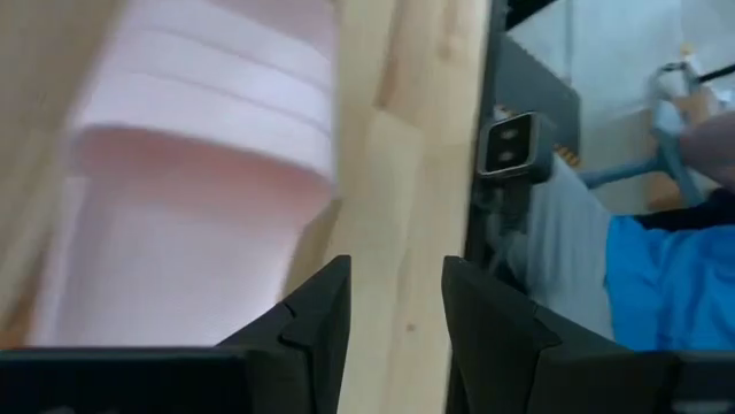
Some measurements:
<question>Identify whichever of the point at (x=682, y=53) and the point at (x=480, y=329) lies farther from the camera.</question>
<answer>point at (x=682, y=53)</answer>
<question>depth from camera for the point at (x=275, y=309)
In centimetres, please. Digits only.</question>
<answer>7.1</answer>
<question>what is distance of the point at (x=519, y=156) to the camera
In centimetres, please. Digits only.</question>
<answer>26.2</answer>
